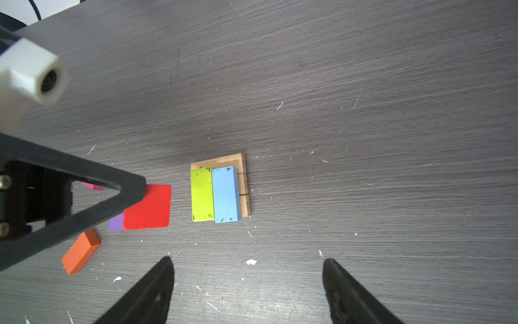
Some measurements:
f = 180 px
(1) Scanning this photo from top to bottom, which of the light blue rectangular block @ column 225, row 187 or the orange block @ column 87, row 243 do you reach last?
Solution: the orange block
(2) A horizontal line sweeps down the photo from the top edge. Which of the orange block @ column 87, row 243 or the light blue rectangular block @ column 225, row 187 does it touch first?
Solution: the light blue rectangular block
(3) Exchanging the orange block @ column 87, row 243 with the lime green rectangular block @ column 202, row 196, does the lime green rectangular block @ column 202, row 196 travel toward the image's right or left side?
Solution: left
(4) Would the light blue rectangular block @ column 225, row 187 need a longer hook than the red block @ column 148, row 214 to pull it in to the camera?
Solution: yes
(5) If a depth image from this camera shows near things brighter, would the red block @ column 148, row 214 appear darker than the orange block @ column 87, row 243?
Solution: no
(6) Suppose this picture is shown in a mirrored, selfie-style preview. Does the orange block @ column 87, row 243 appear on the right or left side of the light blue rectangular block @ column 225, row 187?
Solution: right
